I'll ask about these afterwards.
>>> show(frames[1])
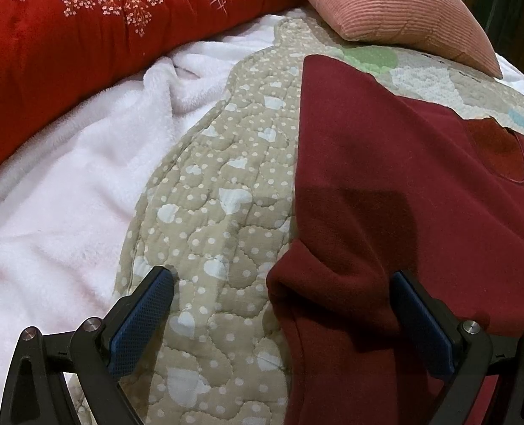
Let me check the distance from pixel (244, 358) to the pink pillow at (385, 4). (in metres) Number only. 0.370
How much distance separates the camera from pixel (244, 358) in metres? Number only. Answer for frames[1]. 0.094
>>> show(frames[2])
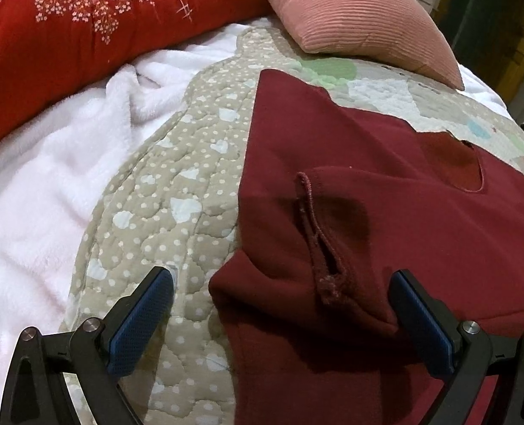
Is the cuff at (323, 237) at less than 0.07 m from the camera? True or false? False
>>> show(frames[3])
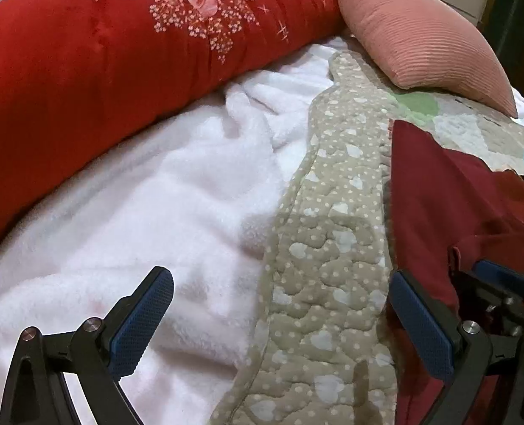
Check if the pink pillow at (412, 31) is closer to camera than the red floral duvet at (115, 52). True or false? False
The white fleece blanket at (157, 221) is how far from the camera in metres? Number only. 0.176
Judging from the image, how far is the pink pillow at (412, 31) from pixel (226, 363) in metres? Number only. 0.436
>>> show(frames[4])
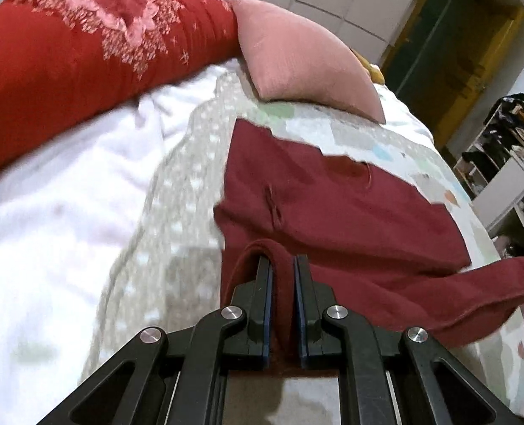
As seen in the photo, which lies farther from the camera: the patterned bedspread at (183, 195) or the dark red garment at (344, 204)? dark red garment
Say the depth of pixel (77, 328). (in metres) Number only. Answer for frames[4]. 0.151
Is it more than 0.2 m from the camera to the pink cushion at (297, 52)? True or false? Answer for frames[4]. True
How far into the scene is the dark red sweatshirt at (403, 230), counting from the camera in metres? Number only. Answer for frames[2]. 0.114
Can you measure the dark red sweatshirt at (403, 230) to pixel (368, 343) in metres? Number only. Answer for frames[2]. 0.057
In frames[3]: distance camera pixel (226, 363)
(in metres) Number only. 0.117
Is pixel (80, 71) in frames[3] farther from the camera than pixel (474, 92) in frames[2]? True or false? False
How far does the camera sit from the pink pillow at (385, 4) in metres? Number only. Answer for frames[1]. 0.216
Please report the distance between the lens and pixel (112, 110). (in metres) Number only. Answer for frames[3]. 0.161
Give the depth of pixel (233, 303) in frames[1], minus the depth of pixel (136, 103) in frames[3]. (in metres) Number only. -0.069
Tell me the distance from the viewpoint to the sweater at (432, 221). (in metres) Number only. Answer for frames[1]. 0.114
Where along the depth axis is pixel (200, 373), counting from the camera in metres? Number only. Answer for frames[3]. 0.113
